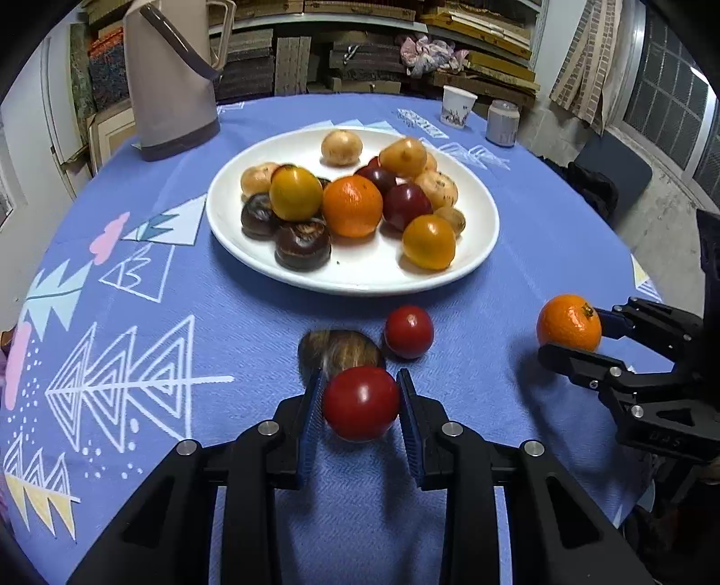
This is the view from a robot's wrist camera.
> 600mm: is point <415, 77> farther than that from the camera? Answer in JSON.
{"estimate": true}
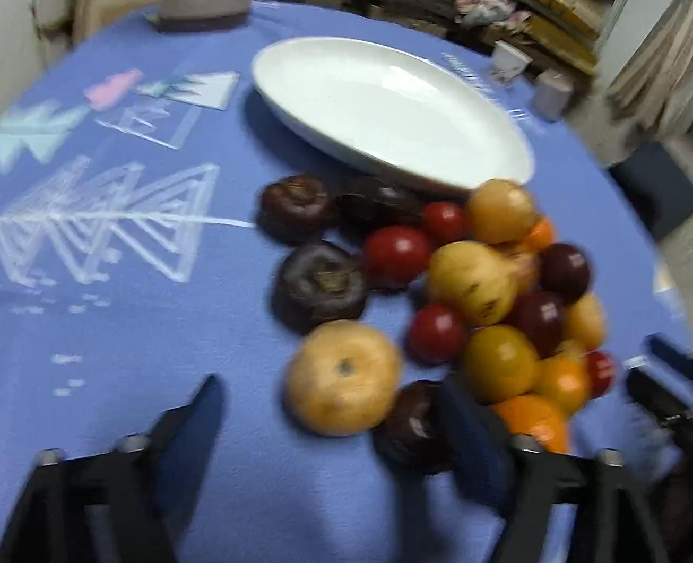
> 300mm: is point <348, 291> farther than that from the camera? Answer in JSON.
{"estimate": false}
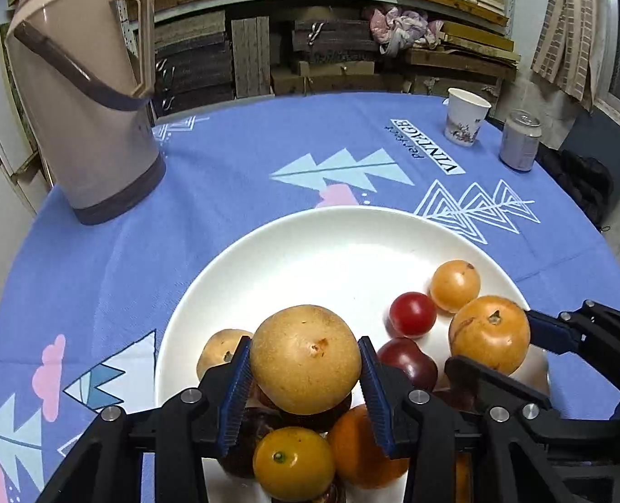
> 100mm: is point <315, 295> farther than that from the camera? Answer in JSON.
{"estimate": true}
